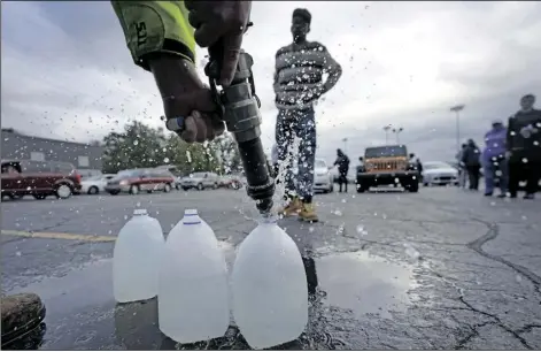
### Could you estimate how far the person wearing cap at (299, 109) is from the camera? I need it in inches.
165.8 inches

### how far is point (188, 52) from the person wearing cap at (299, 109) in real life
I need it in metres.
2.406 metres

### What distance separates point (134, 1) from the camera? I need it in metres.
1.765 metres

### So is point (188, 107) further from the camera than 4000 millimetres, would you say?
no

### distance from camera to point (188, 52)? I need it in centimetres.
186.6 centimetres

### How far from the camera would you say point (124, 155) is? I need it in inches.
117.9 inches

